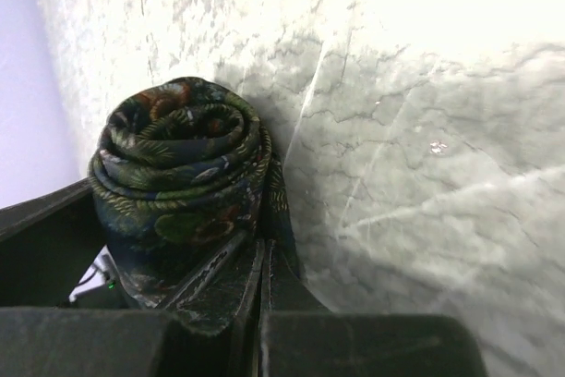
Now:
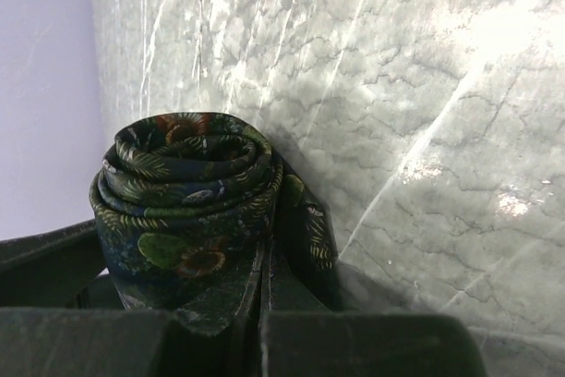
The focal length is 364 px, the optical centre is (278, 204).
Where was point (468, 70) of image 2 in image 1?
[325, 37]
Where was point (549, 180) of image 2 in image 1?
[379, 101]
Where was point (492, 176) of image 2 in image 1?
[351, 107]
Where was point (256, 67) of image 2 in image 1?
[194, 63]
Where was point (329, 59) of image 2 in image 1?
[243, 46]
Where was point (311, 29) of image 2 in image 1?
[227, 24]
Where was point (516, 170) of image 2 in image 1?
[362, 99]
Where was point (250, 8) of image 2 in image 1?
[182, 16]
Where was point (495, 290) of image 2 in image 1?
[367, 188]
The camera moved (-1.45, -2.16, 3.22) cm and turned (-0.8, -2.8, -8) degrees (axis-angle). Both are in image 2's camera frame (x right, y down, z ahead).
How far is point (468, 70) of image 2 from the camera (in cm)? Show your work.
In image 1: (325, 37)
Lens distortion: small
Corrected for the turn = (325, 37) rotated by (0.8, 2.8, 8) degrees = (367, 39)
Disparity in x = 367 - 468 = -101 px
Pixels from centre = 367 - 278 = 89 px
Depth = (focal length · move right - pixels from centre · move ahead) / disparity = (364 · (-1.45) - 89 · 3.22) / (-101) = (-527.8 - 286.58) / (-101) = -814.38 / (-101) = 8.1 cm
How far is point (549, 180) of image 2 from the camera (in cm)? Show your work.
In image 1: (379, 101)
Lens distortion: small
Corrected for the turn = (379, 101) rotated by (0.8, 2.8, 8) degrees = (413, 110)
Disparity in x = 413 - 549 = -136 px
Pixels from centre = 413 - 278 = 135 px
Depth = (focal length · move right - pixels from centre · move ahead) / disparity = (364 · (-1.45) - 135 · 3.22) / (-136) = (-527.8 - 434.7) / (-136) = -962.5 / (-136) = 7.1 cm
